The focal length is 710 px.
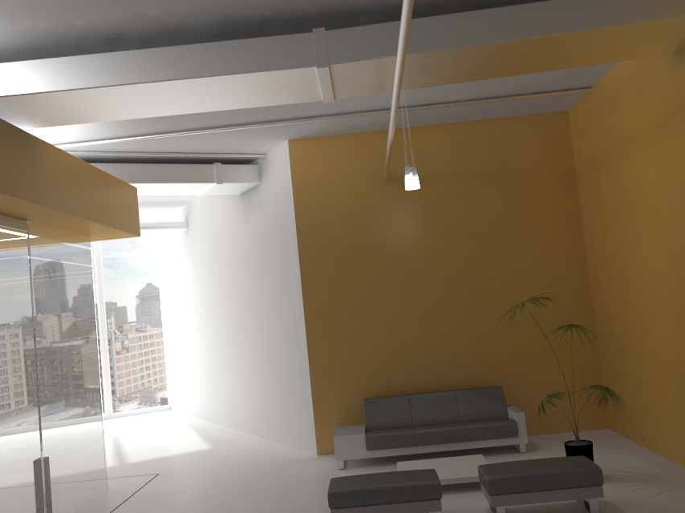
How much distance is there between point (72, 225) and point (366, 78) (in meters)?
4.14

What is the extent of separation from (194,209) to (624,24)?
1025 cm

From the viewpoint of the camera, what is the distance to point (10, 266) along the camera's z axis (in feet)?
23.8

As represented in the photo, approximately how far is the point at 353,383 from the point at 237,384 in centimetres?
347

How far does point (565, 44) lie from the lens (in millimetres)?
6072

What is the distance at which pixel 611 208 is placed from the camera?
28.9 feet

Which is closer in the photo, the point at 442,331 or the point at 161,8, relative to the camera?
the point at 161,8

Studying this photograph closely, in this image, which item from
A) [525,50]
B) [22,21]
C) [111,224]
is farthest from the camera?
[111,224]

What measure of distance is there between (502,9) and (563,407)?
6034 mm

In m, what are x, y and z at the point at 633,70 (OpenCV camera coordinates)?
(3.16, -2.02, 7.72)

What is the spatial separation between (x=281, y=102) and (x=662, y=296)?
4.48m

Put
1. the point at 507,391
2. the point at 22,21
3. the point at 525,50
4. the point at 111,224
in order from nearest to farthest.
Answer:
the point at 22,21
the point at 525,50
the point at 111,224
the point at 507,391

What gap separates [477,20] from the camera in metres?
5.84

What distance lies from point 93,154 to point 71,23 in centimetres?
435

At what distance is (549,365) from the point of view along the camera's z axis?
9922mm

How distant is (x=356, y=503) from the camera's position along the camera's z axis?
6.29 metres

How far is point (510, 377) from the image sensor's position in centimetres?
993

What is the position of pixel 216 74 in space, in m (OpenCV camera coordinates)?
(-1.04, -1.51, 5.88)

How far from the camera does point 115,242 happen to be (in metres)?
16.9

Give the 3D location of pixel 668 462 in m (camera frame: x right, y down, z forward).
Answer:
(3.55, 2.24, 7.77)

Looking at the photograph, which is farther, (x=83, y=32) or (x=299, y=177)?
(x=299, y=177)

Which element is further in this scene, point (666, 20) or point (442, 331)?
point (442, 331)

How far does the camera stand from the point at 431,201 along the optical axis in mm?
10142
